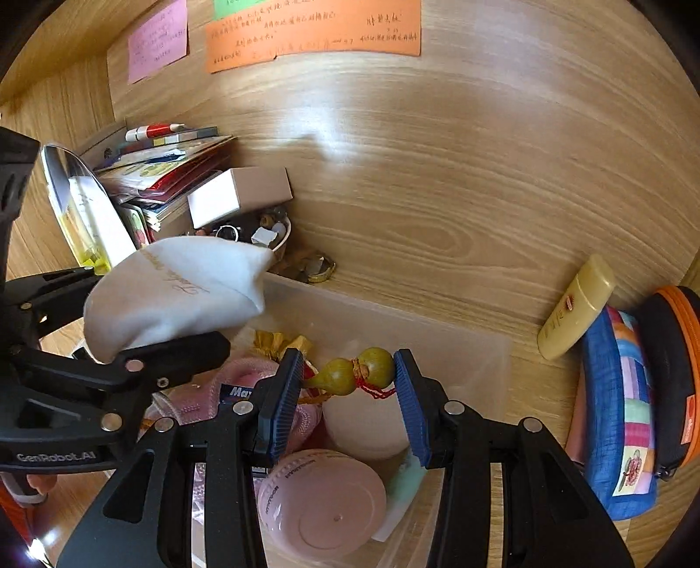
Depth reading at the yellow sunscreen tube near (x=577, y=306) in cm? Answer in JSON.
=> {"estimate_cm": 15}
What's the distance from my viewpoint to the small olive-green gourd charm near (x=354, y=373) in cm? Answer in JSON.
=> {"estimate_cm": 11}
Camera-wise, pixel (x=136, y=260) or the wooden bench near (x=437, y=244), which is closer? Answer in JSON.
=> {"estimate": "pixel (x=136, y=260)"}
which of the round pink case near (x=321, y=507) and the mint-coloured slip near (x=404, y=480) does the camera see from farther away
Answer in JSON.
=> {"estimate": "mint-coloured slip"}
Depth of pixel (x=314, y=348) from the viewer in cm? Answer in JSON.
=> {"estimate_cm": 20}
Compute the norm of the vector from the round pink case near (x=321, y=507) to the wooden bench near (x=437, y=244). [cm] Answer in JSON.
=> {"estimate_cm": 21}
